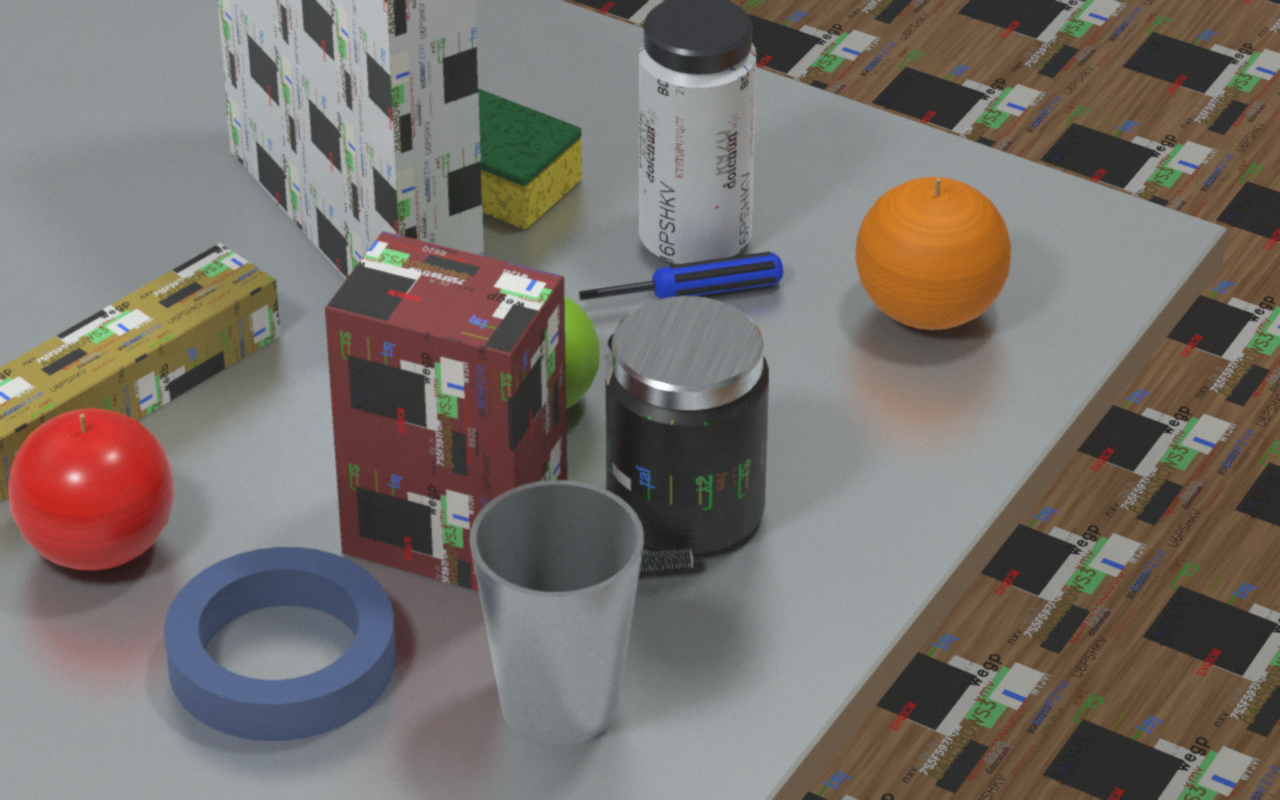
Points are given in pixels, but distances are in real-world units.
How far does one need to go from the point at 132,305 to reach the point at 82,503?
0.579 ft

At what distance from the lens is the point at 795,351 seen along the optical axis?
191.1cm

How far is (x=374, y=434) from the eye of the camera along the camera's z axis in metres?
1.728

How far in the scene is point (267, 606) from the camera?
175.9 cm

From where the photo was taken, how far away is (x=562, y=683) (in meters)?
1.655

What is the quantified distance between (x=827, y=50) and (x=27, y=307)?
1.703 m

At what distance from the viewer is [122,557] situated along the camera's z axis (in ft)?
5.756

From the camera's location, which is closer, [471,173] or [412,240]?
[412,240]

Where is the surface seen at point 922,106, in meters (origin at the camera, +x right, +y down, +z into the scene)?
(0.269, -0.280, 3.465)

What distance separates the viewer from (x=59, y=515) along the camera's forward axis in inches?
68.22

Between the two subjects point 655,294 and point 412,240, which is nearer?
point 412,240

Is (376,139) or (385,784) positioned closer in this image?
(385,784)

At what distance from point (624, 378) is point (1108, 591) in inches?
50.45

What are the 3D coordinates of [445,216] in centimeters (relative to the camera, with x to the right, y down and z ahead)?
(-10.0, -9.5, 187.7)

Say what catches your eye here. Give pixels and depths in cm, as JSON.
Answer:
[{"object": "cup", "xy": [558, 633], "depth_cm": 162.9}]

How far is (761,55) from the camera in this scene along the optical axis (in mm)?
3530

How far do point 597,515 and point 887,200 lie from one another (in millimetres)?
313

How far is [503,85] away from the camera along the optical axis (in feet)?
6.880
